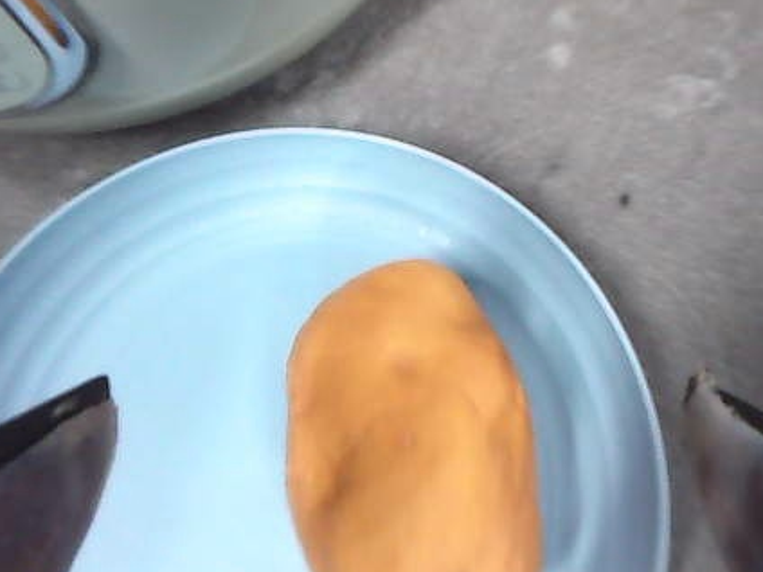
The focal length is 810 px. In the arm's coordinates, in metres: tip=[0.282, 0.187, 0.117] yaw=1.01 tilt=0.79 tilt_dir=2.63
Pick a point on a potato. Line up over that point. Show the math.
Potato: pixel (414, 445)
Spot straight below the gripper: (412, 445)
Gap right in the image ≈ 0.001 m
Gap up in the image ≈ 0.001 m
Image right, in the arm's axes = (cos(yaw), sin(yaw)) = (cos(1.01), sin(1.01)) = (0.532, 0.847)
Image up, in the arm's axes = (-sin(yaw), cos(yaw)) = (-0.847, 0.532)
Move = gap right × image right + gap up × image up = 0.001 × (0.532, 0.847) + 0.001 × (-0.847, 0.532) = (0.000, 0.001) m
Target = tip + move = (0.282, 0.187) + (0.000, 0.001) = (0.282, 0.188) m
Length of the move = √(0.000² + 0.001²) = 0.001 m
Already lined up (within 0.02 m)? 0.001 < 0.02, so yes
